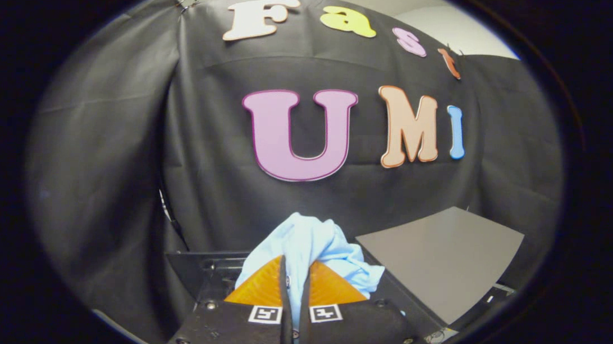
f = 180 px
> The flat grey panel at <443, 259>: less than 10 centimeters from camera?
no
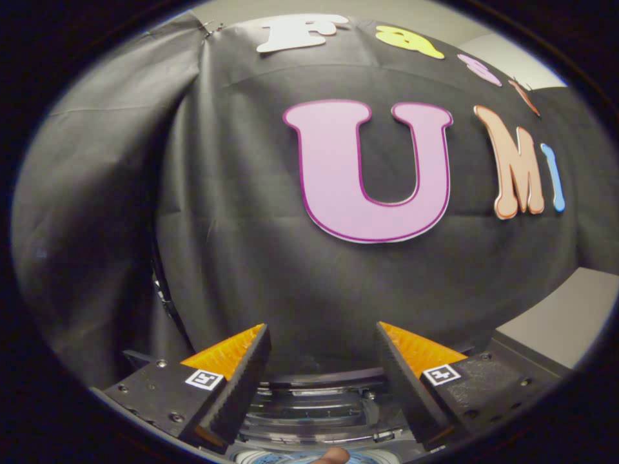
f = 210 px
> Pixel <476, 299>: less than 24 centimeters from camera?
no
